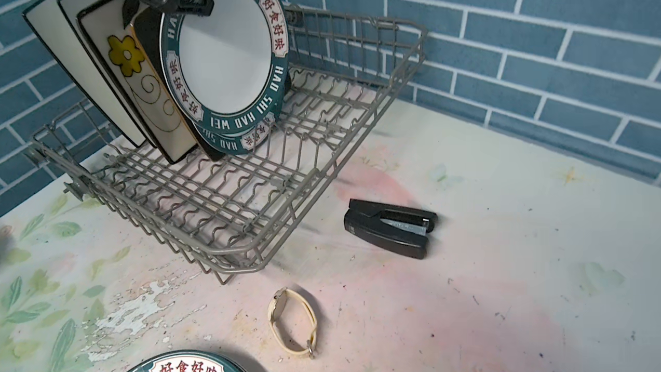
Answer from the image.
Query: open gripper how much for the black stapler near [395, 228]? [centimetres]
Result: Somewhere near 4.9 centimetres.
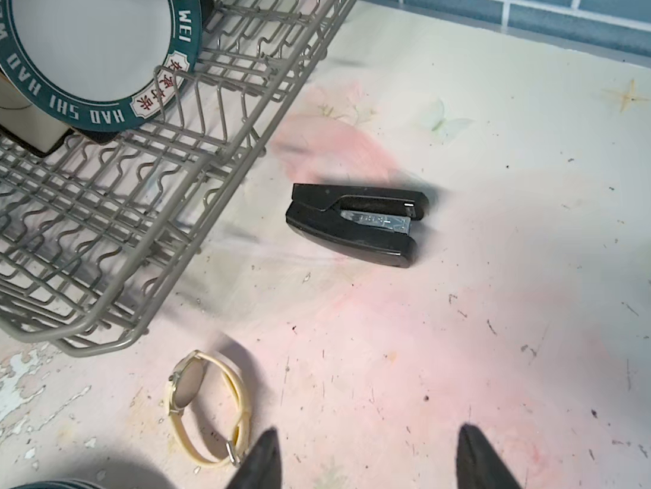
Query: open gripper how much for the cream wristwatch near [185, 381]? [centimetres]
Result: Somewhere near 5.6 centimetres.
